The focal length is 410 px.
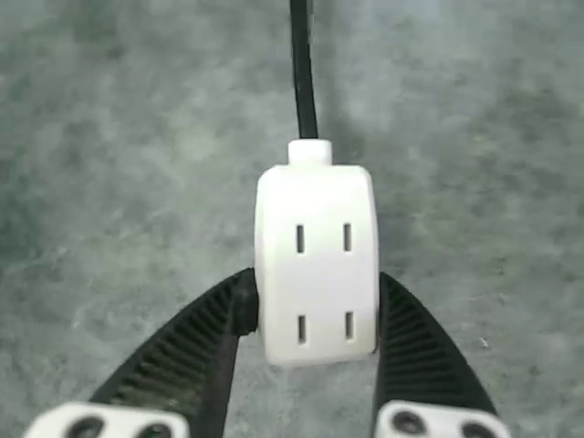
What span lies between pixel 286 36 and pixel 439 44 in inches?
1.73

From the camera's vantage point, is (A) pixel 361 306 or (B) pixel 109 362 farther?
(B) pixel 109 362

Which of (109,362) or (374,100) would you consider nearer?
(374,100)

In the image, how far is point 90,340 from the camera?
0.151 meters

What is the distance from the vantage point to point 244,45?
120 mm

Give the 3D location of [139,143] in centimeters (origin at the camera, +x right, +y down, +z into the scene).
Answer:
(-5.1, -2.4, 12.9)

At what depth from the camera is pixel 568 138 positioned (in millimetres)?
126

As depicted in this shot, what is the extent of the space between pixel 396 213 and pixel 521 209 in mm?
40

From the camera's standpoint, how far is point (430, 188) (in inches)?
5.18

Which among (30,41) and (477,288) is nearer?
(30,41)

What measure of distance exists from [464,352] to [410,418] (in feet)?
0.279

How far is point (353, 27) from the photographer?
0.118 m

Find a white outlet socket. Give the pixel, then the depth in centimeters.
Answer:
[314, 211], 10.5 centimeters

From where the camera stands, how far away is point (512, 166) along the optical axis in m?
0.129

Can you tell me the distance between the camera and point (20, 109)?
12.7cm

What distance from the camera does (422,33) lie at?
0.118m

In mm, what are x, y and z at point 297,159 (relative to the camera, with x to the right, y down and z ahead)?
(-1, -16, 108)

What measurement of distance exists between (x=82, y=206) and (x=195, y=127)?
1.85 inches
